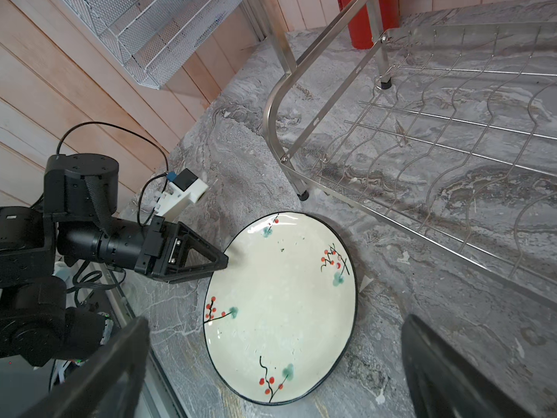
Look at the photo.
### How should I move, left or right, to get my gripper in line with the plain cream plate at (x=280, y=301)?
right

### After going 80 mm forward, am I still short of the plain cream plate at (x=280, y=301)?
yes

